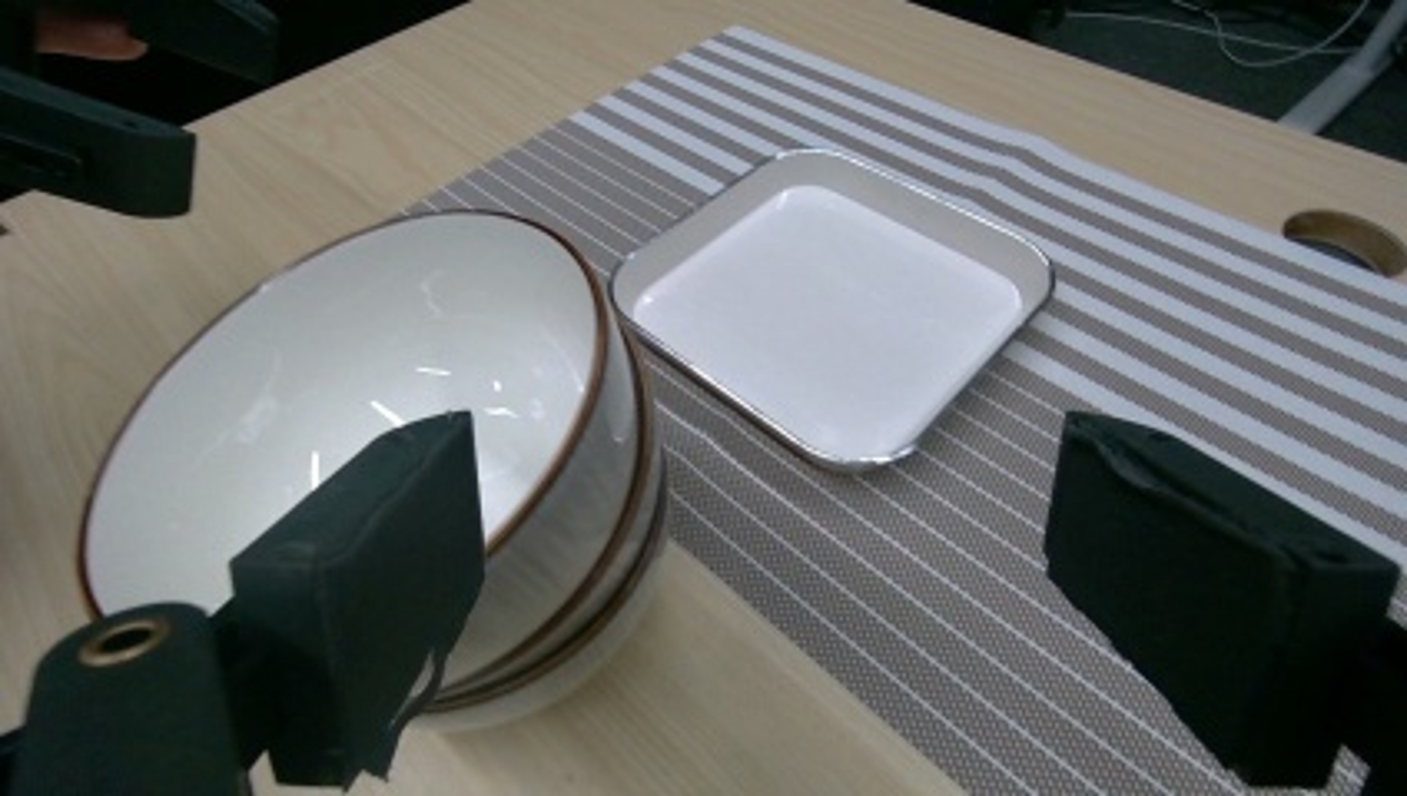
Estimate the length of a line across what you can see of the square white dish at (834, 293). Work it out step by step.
Real span ≈ 14.5 cm
Edge pixels: (710, 201), (964, 383)
Span in the image = √((964 − 710)² + (383 − 201)²) = 312 px
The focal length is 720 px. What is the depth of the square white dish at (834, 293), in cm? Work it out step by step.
Distance from the camera = focal length × real span ÷ span in the image = 720 × 14.5 ÷ 312 = 33.5 cm
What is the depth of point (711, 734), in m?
0.217
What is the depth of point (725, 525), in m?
0.259
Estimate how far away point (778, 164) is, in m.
0.361
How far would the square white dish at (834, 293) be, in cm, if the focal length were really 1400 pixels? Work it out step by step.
Distance from the camera = focal length × real span ÷ span in the image = 1400 × 14.5 ÷ 312 = 65.1 cm
